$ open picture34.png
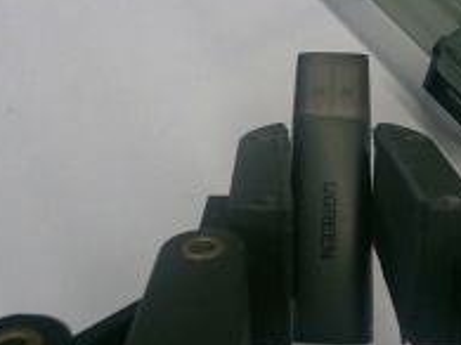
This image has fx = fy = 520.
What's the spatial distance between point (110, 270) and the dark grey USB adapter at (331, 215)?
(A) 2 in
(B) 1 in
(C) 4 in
C
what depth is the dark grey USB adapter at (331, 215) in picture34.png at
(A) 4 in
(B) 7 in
A
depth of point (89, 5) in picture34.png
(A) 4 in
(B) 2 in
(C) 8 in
C
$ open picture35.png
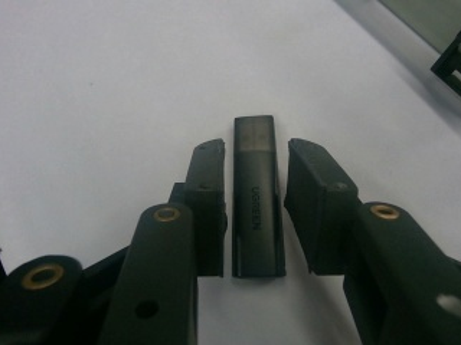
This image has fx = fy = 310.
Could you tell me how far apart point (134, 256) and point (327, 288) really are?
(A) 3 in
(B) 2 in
A
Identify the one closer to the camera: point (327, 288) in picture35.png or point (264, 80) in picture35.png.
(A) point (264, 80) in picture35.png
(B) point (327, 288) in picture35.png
B
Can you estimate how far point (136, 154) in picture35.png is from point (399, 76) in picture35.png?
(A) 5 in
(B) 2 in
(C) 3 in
A
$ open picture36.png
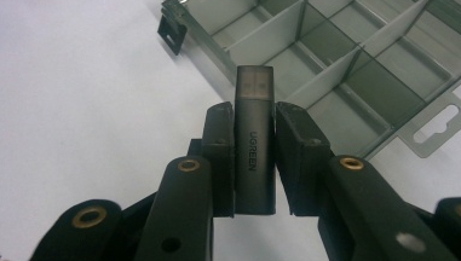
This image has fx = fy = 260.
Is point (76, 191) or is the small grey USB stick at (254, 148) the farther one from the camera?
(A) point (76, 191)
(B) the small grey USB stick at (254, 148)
A
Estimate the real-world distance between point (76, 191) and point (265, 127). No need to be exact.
6 in.
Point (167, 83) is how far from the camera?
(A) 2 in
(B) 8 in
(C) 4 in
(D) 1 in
B
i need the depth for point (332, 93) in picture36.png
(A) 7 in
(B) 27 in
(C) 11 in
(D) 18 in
A
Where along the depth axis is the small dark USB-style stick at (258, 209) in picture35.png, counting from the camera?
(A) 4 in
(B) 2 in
A
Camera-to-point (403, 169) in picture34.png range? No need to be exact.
3 in.
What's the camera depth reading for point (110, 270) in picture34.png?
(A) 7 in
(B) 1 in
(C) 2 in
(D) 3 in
A
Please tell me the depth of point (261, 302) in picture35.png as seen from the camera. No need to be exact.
4 in.
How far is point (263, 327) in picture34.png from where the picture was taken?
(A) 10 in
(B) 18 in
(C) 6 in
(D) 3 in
D
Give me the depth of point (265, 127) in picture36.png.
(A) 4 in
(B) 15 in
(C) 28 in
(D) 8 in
A
